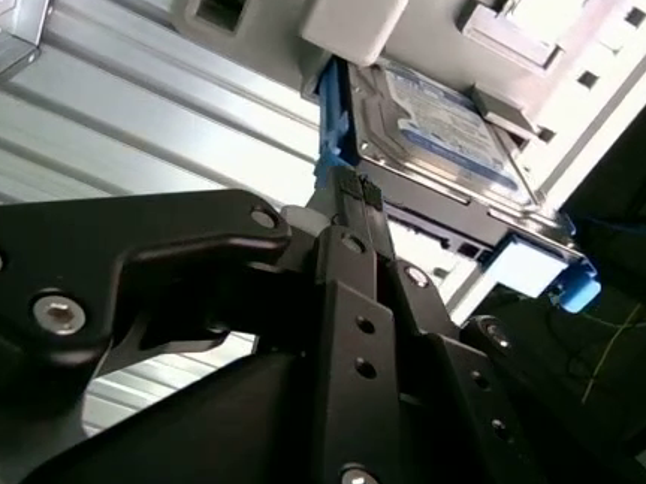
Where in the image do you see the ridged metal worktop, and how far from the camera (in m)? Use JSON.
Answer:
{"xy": [136, 87], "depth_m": 0.353}

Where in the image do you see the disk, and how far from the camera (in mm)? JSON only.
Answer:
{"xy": [449, 115], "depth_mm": 294}

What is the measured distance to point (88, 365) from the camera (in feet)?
0.229

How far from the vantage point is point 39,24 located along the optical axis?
0.320 m

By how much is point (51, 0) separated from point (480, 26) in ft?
0.772

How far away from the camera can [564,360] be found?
1610 millimetres

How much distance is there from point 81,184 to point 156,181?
0.051 m

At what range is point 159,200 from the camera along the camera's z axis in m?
0.102

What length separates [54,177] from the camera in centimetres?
38.5

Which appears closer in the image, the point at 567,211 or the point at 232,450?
the point at 232,450

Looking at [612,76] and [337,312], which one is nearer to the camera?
[337,312]

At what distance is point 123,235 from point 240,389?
0.030 m

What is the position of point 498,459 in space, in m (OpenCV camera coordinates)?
(0.024, 0.029, 0.079)

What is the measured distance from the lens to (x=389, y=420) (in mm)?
78

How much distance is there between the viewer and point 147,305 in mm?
100

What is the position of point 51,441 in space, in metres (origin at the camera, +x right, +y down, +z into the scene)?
(-0.032, 0.023, 0.068)

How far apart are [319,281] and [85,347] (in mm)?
50

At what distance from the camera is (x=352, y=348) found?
0.288 feet

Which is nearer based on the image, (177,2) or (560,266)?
(560,266)
